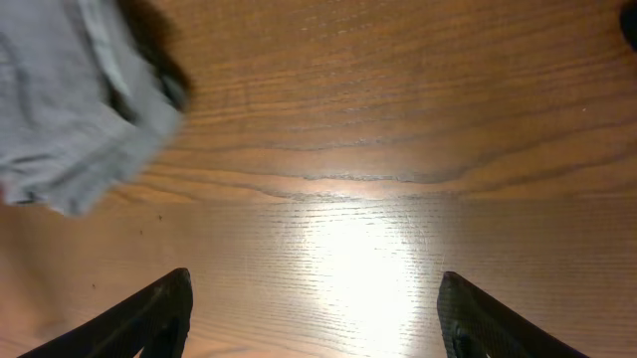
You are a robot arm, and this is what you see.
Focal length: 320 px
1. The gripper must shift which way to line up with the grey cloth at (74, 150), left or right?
Left, I think.
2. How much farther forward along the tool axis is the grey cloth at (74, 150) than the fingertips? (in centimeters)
26.5 cm along the approach axis.
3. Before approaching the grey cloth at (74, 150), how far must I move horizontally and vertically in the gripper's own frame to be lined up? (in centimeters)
It's 27.3 cm left and 5.0 cm down.
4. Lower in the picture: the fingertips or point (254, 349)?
In the picture, point (254, 349) appears lower than the fingertips.
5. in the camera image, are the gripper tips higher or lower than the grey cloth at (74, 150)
The gripper tips are lower in the camera image.
